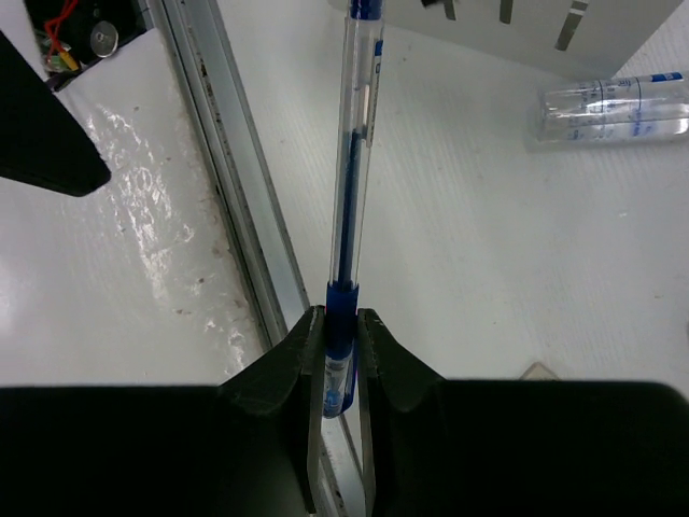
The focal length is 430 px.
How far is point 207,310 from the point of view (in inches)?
13.90

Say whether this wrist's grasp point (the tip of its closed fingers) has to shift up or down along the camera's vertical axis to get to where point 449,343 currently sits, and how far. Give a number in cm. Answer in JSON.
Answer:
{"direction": "down", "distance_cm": 3.9}

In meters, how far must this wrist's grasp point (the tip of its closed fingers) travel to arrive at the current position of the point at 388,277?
0.156

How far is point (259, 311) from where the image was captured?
0.349 meters

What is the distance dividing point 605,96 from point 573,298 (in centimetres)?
11.9

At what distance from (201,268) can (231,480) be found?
323 mm

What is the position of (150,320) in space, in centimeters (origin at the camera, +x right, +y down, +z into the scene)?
(-16.9, 5.6, 37.4)

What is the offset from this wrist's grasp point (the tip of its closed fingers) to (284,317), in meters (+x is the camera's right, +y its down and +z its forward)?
(-0.046, 0.029, 0.199)

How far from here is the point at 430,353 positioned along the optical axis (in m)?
0.296

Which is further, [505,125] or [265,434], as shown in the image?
[505,125]

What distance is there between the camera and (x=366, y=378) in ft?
0.280

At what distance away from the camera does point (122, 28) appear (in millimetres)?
356

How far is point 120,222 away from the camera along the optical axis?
0.376 metres

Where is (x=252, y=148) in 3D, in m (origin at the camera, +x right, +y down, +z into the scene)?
(-0.068, -0.084, 0.328)

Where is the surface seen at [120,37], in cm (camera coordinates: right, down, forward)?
(-18.8, -18.7, 35.8)

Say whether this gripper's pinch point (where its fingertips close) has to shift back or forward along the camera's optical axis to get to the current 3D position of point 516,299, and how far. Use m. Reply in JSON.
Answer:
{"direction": "forward", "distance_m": 0.126}

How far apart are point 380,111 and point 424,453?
28.2cm

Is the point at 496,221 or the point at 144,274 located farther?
the point at 144,274

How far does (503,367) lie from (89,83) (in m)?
0.414

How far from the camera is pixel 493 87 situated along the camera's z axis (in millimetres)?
269

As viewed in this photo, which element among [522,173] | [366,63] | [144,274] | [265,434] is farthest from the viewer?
[144,274]

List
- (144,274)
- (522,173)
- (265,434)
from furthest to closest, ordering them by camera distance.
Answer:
(144,274)
(522,173)
(265,434)

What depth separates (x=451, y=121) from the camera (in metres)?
0.279

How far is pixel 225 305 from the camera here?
1.138ft

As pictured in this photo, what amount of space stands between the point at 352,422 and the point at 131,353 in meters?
0.213

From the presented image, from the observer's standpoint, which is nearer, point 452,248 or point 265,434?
point 265,434

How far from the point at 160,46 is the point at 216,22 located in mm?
55
